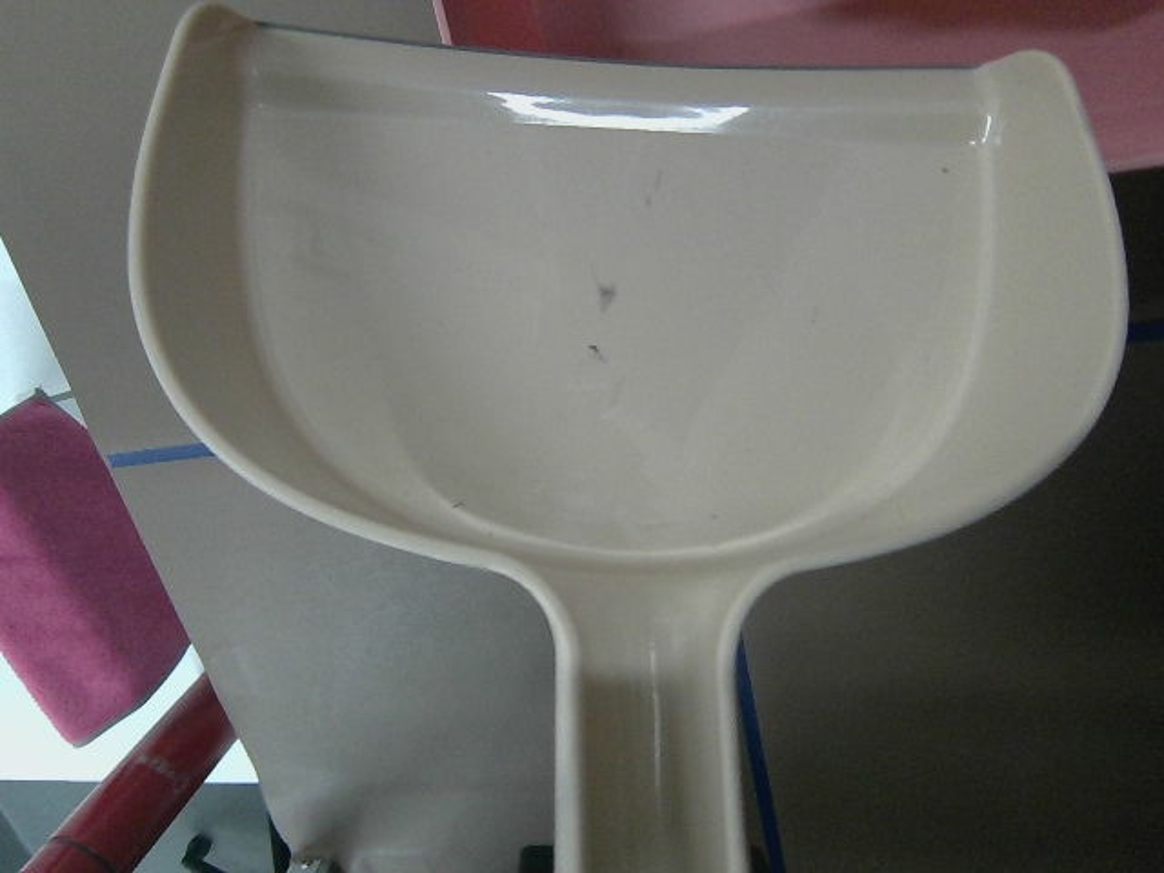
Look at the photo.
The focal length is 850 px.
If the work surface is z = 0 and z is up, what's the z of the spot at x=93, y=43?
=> 0.000 m
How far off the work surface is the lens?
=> 0.428 m
